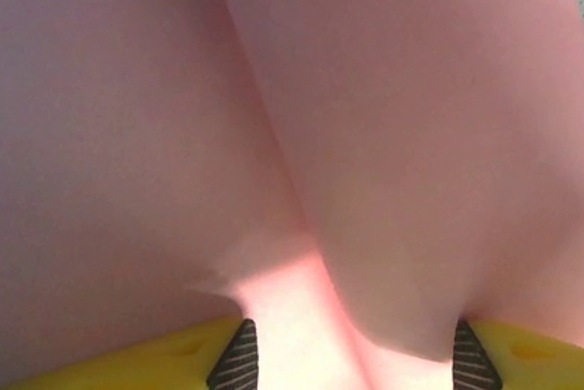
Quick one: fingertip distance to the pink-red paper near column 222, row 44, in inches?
2.1
